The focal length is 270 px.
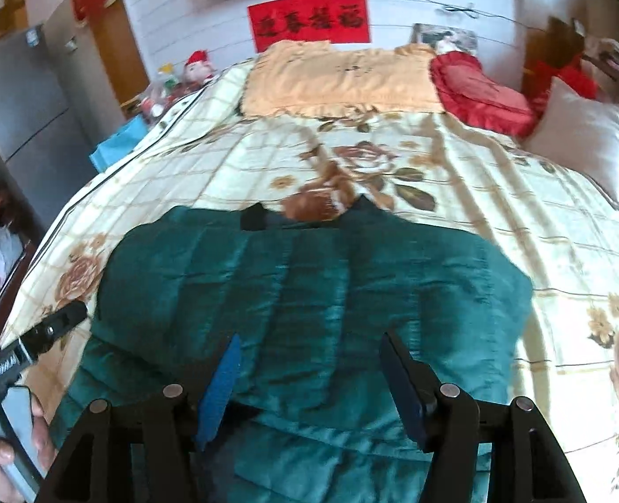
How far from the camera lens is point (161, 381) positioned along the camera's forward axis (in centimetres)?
20.7

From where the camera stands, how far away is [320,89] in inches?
30.09

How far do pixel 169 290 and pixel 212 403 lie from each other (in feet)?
0.599

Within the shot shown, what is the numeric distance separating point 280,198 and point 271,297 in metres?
0.242

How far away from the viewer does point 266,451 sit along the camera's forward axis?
0.534 feet

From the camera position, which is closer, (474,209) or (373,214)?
(373,214)

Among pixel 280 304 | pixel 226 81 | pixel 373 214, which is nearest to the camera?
pixel 280 304

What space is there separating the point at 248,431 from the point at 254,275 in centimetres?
12.7

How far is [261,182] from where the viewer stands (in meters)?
0.460

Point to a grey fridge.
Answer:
(25, 104)

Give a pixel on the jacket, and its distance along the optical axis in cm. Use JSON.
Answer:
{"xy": [312, 271], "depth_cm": 21.3}

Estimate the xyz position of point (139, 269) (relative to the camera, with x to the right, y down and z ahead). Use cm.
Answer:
(-17.8, 1.7, 24.5)

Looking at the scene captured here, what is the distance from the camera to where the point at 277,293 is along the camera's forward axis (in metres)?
0.205

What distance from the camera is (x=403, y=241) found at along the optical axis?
0.687 ft

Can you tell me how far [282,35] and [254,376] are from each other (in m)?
1.237

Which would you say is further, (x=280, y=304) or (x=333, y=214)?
(x=333, y=214)

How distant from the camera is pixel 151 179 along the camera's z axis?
0.573 meters

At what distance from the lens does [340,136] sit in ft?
1.791

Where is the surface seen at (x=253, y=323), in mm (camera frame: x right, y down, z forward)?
(-41, 53, 191)
